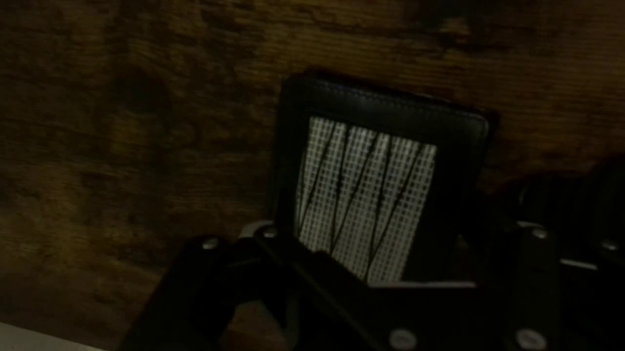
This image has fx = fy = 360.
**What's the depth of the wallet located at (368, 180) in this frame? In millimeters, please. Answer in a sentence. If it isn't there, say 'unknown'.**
The wallet located at (368, 180) has a depth from the camera of 161 millimeters.

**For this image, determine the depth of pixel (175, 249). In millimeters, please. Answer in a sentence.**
Pixel (175, 249) has a depth from the camera of 237 millimeters.

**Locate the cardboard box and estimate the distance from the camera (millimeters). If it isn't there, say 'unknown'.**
unknown

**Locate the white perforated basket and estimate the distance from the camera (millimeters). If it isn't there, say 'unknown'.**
unknown

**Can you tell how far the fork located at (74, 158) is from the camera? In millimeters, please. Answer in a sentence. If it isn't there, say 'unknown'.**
unknown

